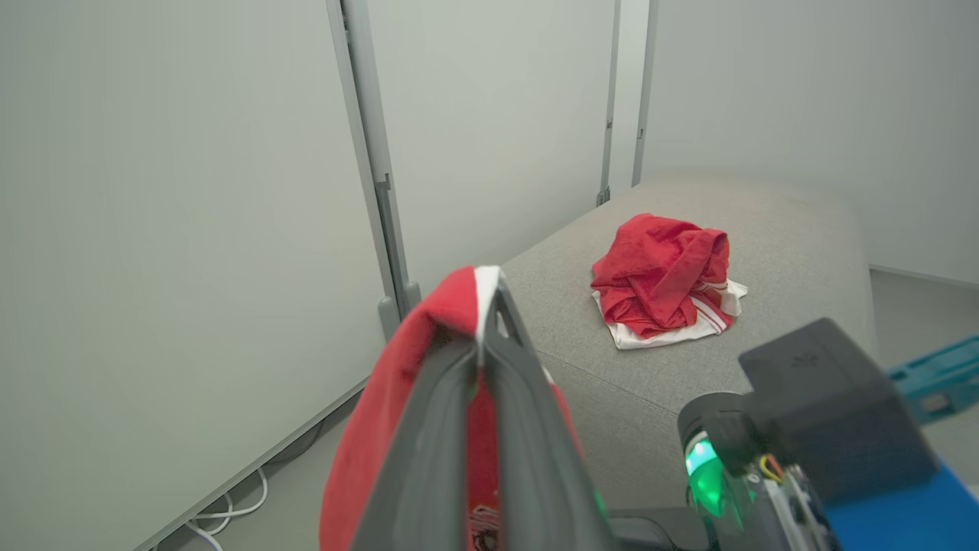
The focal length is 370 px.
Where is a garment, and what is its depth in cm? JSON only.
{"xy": [668, 297], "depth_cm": 45.7}
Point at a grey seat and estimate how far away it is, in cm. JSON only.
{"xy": [790, 226], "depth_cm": 72.5}
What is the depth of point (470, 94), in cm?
88.0
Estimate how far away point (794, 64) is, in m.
1.05
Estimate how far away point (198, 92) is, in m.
0.49
